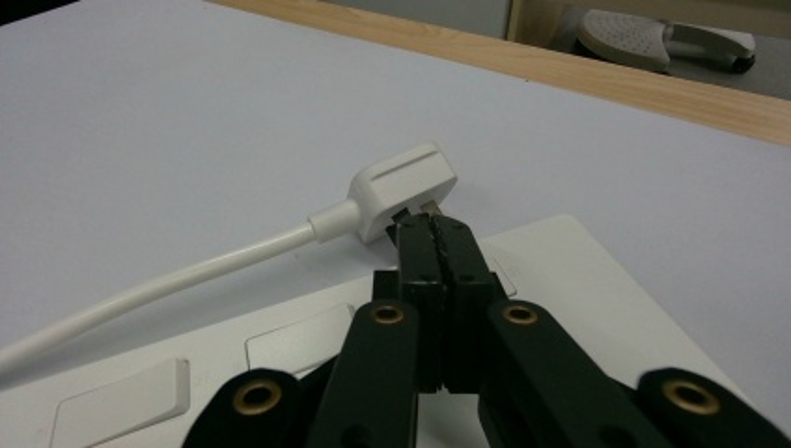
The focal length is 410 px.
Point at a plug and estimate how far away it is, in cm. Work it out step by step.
Location: (411, 182)
Opposite edges: (316, 235), (445, 160)
Size in pixels = sqrt((445 - 316)**2 + (235 - 160)**2) = 149 px
Real size ~ 5.1 cm
Distance from the camera = focal length * real size / size in pixels = 410 * 5.1 / 149 = 14.0 cm
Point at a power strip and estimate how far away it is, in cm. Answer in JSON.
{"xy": [124, 402], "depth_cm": 9.4}
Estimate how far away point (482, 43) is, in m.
0.331
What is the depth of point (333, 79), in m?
0.254
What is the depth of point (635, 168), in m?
0.185
